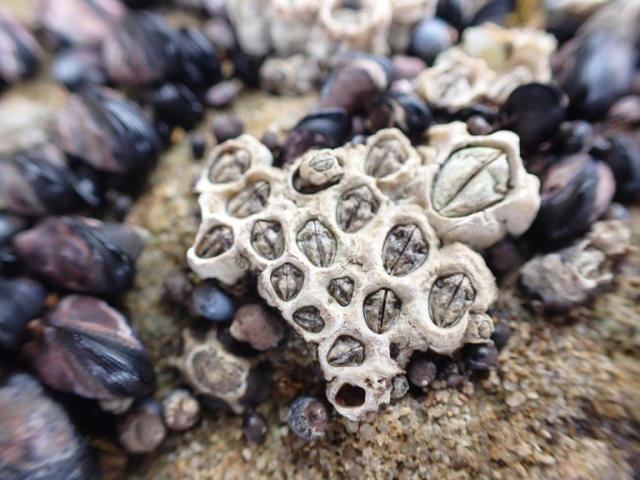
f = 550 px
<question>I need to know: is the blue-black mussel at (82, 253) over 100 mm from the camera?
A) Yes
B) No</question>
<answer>B</answer>
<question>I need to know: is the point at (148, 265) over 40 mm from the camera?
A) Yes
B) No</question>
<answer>A</answer>
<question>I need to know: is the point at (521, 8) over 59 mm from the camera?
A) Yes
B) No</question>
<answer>A</answer>
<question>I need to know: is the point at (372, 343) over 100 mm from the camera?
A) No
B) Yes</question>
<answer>A</answer>
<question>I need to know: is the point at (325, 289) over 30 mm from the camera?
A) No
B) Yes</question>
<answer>B</answer>
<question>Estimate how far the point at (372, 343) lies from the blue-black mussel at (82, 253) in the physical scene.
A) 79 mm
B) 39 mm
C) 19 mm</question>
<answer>B</answer>
